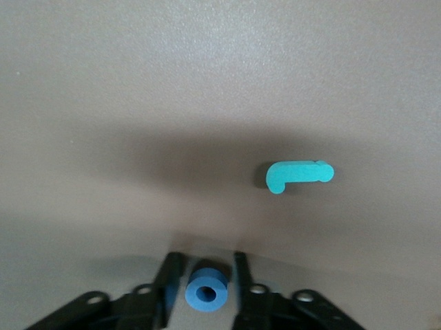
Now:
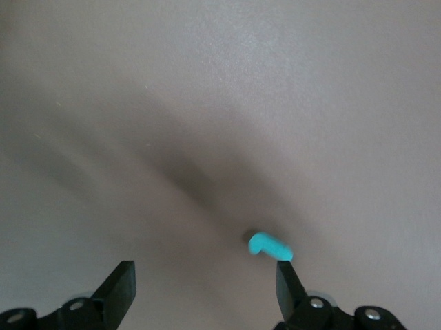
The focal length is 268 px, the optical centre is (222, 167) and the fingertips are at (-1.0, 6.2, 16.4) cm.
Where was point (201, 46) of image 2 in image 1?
out of view
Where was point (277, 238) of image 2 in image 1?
[300, 158]
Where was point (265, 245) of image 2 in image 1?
[289, 176]
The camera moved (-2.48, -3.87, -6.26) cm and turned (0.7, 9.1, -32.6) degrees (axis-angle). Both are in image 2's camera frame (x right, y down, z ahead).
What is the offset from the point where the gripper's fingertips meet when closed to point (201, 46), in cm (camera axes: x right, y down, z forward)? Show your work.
Same point in image 1: out of view, so can't triangulate
Depth by eye ≈ 17.6 cm
Right of the camera ≈ -1.4 cm
Down from the camera ≈ -8.1 cm
From the fingertips = (right, down, depth) - fingertips = (-1.4, -8.1, 17.6) - (-1.0, 6.2, 16.4) = (-0.4, -14.3, 1.2) cm
Would closing now pinch that exact spot? no
